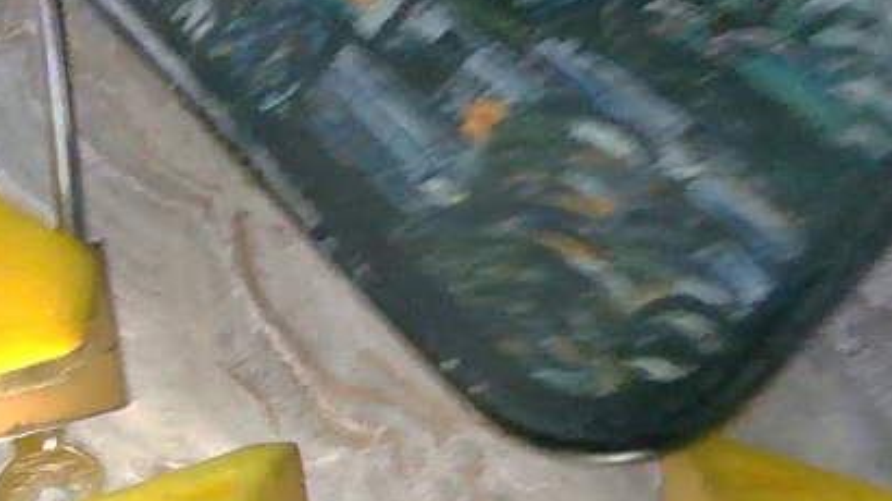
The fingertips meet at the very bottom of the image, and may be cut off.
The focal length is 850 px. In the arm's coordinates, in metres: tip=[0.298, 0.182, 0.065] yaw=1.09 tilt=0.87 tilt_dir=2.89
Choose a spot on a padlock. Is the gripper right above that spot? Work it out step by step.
Padlock: pixel (16, 399)
Going straight down, the gripper lands at: (562, 491)
Gap right in the picture ≈ -0.071 m
Gap up in the picture ≈ 0.013 m
Picture right, in the arm's axes = (cos(yaw), sin(yaw)) = (cos(1.09), sin(1.09)) = (0.462, 0.887)
Picture up, in the arm's axes = (-sin(yaw), cos(yaw)) = (-0.887, 0.462)
Move = gap right × picture right + gap up × picture up = -0.071 × (0.462, 0.887) + 0.013 × (-0.887, 0.462) = (-0.044, -0.057) m
New position = tip + move = (0.298, 0.182) + (-0.044, -0.057) = (0.254, 0.125) m
Distance to move = √((-0.044)² + (-0.057)²) = 0.072 m
Lined up (within 0.02 m)? 0.072 ≥ 0.02, so no
